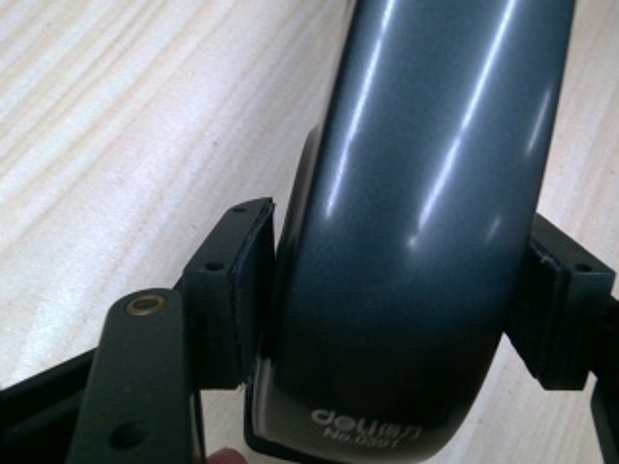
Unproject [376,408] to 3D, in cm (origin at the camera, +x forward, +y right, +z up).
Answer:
(6.9, 1.1, -3.0)

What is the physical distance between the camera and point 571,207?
0.14m

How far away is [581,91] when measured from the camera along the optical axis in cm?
15.6

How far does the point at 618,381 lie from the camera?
62 millimetres

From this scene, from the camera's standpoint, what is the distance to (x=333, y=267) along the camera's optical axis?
0.07 m

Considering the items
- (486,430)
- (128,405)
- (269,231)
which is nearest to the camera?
(128,405)

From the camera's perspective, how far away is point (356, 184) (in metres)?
0.07

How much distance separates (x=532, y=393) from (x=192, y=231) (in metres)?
0.12

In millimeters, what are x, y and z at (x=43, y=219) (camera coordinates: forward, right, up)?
(132, -78, 4)

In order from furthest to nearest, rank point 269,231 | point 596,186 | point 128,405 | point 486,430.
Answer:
point 596,186 > point 486,430 > point 269,231 > point 128,405

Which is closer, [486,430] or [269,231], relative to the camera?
[269,231]

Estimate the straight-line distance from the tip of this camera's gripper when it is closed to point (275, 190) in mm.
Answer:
45

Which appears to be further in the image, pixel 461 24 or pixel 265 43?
pixel 265 43

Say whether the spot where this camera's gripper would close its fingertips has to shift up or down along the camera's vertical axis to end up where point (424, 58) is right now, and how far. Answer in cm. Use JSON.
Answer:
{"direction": "up", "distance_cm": 3.0}

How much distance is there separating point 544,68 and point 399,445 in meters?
0.07

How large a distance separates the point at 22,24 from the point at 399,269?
0.508ft

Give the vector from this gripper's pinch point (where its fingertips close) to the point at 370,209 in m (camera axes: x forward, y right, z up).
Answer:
(-0.043, -0.011, 0.006)

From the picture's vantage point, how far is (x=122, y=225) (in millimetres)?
133

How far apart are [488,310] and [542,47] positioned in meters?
0.04

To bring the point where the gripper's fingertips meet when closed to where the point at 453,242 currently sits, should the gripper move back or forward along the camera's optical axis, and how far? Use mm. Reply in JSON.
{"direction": "back", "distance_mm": 43}

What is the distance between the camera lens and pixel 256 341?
0.08 m

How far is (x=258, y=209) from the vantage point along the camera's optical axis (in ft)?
0.30

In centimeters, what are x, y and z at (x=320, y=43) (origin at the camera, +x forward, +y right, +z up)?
(15.3, 0.4, 6.9)

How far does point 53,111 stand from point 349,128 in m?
0.12

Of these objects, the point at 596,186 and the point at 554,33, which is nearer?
the point at 554,33

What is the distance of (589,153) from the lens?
14.9cm
